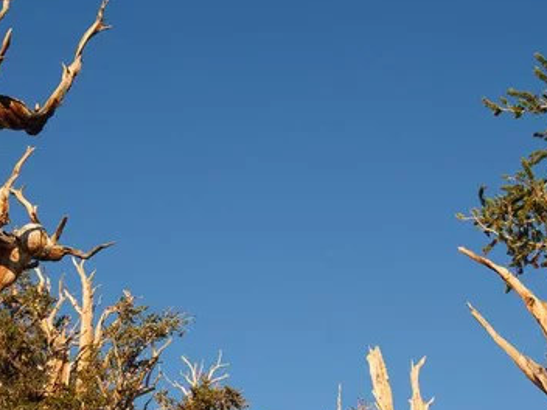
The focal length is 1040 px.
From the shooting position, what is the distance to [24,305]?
23.8 m

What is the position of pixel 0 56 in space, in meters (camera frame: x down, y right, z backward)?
(-2.57, -4.70, -17.65)

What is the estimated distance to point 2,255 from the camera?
1618cm

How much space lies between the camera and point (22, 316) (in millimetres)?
23671

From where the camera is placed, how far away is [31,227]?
1643cm

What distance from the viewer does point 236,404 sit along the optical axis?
22950mm

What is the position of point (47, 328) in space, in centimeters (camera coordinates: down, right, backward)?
(285, -521, -2343)

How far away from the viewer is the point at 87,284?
2554 cm

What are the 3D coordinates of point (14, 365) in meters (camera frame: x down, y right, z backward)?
(3.54, -5.68, -22.22)

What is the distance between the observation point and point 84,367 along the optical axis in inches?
871

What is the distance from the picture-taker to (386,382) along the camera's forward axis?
2164 centimetres

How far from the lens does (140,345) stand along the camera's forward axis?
23770 mm
